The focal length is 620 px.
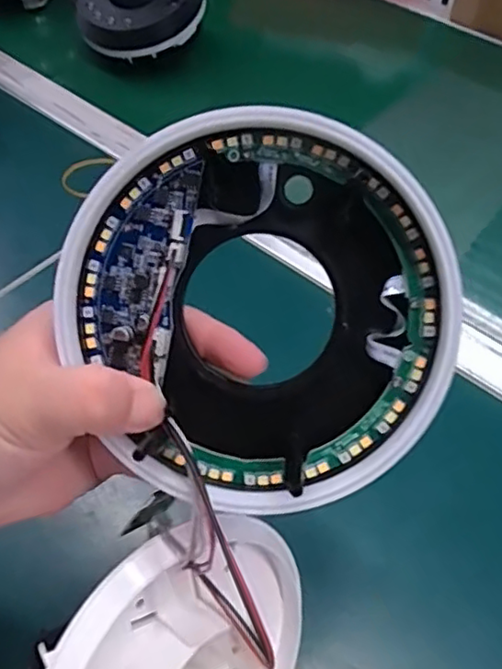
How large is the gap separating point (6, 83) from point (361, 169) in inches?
21.76

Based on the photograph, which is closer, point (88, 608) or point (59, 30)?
point (88, 608)

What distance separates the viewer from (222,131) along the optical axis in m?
0.208

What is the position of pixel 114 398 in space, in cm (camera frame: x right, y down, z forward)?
(-4.3, 2.0, 19.9)

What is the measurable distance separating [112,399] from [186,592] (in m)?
0.100

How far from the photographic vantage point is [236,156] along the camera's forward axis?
0.214m

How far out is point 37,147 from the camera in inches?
21.46

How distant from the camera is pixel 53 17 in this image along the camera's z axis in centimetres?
71.7

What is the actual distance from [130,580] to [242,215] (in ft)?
0.449

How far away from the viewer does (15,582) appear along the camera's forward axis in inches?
13.44

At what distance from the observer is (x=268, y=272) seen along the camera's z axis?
1.609 feet

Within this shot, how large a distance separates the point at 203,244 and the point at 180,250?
13 mm

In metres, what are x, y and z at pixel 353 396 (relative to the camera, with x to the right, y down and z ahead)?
(0.037, 0.022, 0.224)

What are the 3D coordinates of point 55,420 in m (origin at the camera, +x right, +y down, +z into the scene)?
(-0.061, 0.027, 0.198)

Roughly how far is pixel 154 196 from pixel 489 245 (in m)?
0.373

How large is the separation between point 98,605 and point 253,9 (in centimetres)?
85.9

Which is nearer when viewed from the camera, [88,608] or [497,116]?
[88,608]

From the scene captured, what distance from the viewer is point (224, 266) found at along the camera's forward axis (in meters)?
0.483

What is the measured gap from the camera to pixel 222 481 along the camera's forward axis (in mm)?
226

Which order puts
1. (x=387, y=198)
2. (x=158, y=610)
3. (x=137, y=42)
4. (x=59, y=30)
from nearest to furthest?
(x=387, y=198) → (x=158, y=610) → (x=137, y=42) → (x=59, y=30)

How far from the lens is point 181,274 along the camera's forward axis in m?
0.222

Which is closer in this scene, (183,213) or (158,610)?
(183,213)

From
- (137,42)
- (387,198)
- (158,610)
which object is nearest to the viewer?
(387,198)
